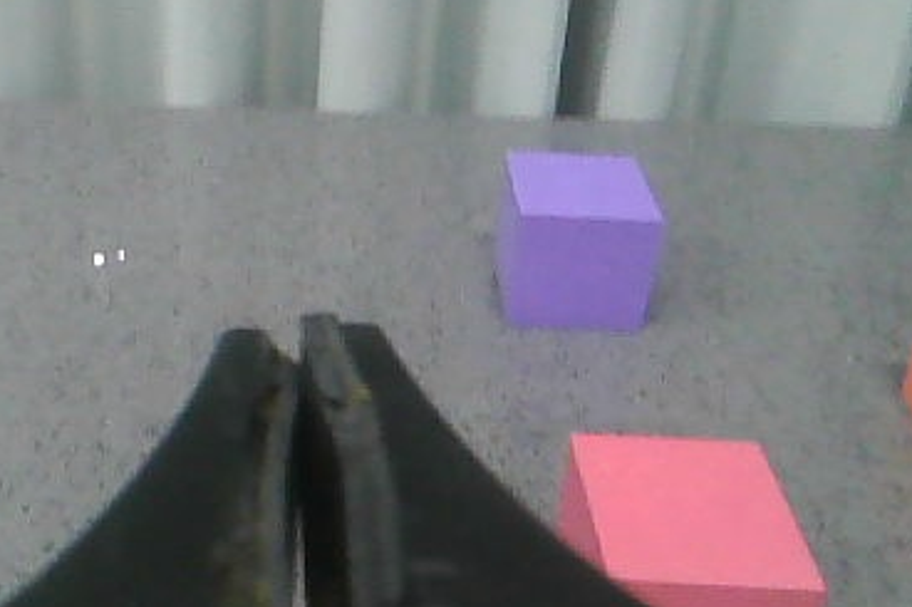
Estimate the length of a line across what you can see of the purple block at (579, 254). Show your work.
True span ≈ 7.9 cm
Opposite edges: (575, 329), (586, 156)
Span in pixels = √((586 - 575)² + (329 - 156)²) = 173 px
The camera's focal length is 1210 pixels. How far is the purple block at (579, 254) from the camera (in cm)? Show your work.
Depth = focal length · true span / span in pixels = 1210 · 7.9 / 173 = 55.3 cm
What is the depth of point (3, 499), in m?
0.44
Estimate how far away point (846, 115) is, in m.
0.76
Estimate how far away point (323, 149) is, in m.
0.70
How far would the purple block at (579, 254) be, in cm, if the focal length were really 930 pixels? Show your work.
Depth = focal length · true span / span in pixels = 930 · 7.9 / 173 = 42.5 cm
